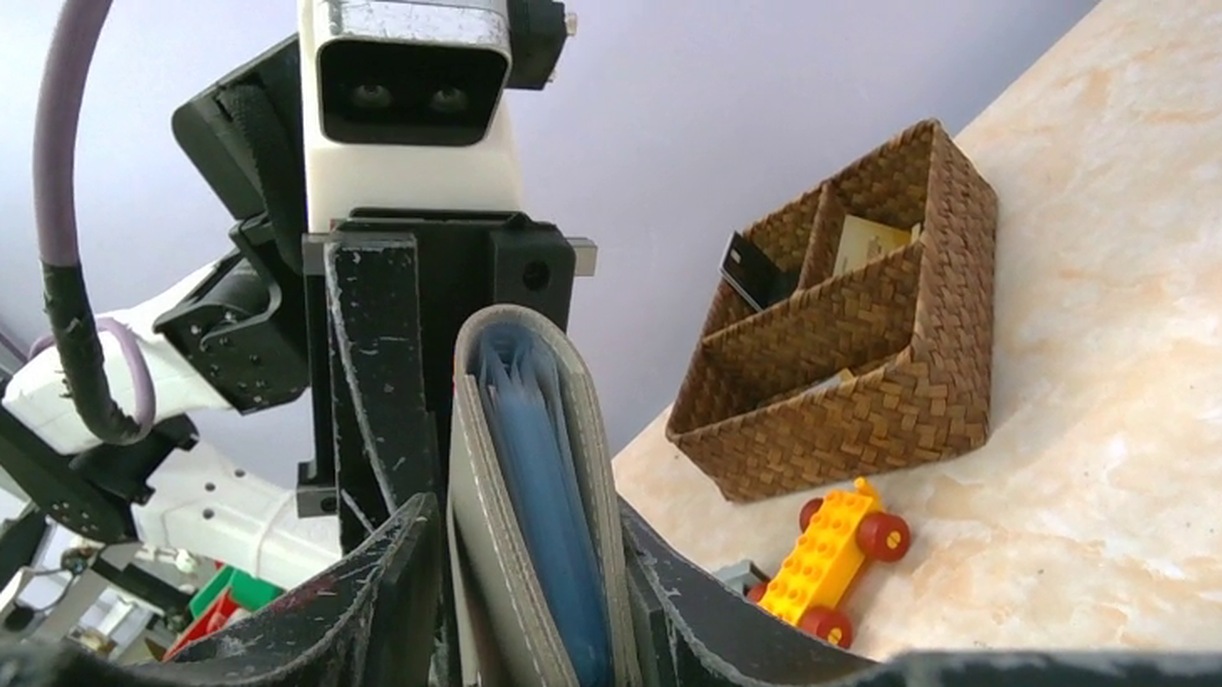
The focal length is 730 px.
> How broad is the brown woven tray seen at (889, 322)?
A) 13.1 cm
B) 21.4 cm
B) 21.4 cm
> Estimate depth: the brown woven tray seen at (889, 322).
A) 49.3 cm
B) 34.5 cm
A) 49.3 cm
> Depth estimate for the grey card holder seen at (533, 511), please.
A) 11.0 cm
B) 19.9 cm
A) 11.0 cm
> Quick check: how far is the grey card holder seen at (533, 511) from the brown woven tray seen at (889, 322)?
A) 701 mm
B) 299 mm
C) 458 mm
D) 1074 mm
C) 458 mm
